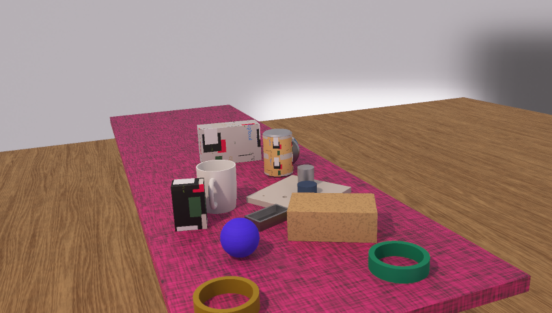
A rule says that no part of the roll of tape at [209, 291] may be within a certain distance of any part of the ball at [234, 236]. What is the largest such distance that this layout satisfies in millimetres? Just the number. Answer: 76
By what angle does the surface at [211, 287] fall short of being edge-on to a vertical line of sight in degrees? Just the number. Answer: 1
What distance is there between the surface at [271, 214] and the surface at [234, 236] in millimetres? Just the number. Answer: 201
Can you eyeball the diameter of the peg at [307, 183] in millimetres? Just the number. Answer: 43
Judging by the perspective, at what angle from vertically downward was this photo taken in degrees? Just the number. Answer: 74
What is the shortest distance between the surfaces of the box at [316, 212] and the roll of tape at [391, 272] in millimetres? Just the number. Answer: 42
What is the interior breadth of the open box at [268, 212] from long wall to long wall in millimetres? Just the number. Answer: 36
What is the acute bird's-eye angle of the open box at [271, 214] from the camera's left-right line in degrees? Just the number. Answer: 43
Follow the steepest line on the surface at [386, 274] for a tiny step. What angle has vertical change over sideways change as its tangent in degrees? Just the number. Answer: 90
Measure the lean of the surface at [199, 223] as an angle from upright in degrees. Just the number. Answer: 0
